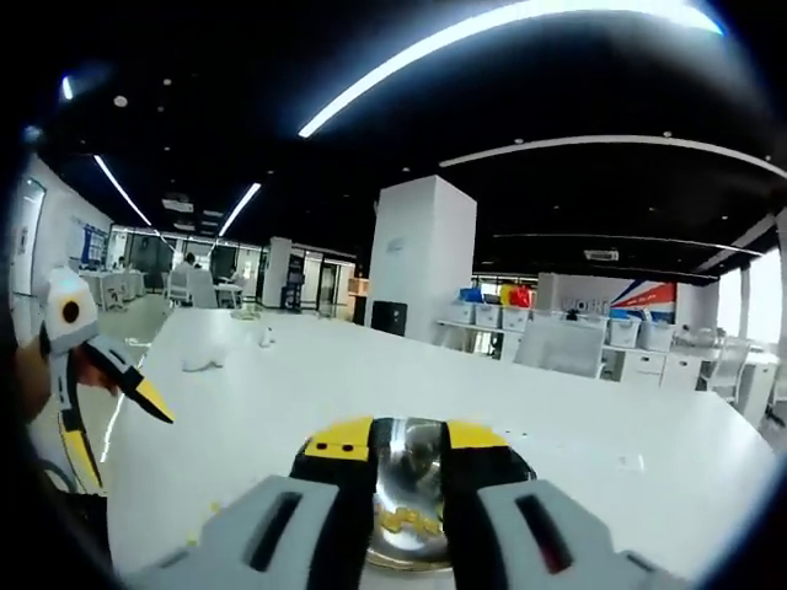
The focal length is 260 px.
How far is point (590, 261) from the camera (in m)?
5.147
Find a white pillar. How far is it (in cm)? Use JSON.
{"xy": [424, 230], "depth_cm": 305.5}
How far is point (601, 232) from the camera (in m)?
3.730
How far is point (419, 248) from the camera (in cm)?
307.4
